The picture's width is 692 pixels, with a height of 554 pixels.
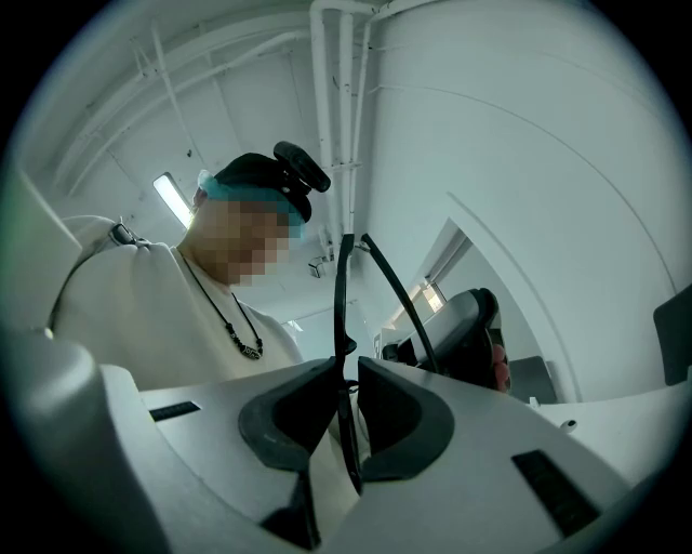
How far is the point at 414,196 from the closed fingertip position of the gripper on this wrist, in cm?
122.1

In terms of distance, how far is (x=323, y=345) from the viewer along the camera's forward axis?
2594 millimetres

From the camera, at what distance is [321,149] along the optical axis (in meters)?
1.191

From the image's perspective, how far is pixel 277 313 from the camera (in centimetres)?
284.3

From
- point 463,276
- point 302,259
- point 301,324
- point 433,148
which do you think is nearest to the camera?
point 433,148

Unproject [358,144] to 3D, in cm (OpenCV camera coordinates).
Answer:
(7.8, -119.3, 119.5)

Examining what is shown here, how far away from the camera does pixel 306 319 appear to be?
280.2 cm

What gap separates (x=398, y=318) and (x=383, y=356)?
7.519 feet

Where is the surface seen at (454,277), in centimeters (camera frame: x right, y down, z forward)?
(80.3, -1.5, 111.9)

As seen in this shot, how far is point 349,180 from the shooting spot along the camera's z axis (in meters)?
1.480

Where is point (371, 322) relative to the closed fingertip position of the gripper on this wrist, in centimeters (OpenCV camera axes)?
(37.8, 68.7, 259.0)

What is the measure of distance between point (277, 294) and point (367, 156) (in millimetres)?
2700

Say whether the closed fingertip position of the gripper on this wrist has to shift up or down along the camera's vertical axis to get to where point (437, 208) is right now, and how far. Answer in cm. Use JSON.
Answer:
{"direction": "up", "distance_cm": 47.0}

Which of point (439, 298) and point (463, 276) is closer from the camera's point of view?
point (463, 276)

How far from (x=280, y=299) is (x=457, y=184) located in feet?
10.051

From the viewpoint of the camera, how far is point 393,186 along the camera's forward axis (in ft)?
4.103

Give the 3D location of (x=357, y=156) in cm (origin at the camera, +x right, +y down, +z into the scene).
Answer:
(7.1, -113.0, 128.5)

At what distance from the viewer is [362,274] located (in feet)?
10.220

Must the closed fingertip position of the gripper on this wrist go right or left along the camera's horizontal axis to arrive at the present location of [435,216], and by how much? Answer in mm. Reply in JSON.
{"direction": "right", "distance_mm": 526}

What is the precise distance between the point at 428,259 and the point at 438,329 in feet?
3.800

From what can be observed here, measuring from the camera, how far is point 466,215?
0.668 m

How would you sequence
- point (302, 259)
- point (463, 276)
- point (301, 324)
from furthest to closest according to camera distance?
point (302, 259) > point (301, 324) > point (463, 276)

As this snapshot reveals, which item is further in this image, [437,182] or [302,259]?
[302,259]

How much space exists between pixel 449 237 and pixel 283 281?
2908 millimetres

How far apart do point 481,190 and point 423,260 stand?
2.114 ft

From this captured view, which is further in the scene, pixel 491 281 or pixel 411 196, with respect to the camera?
pixel 411 196

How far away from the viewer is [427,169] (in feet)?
2.690
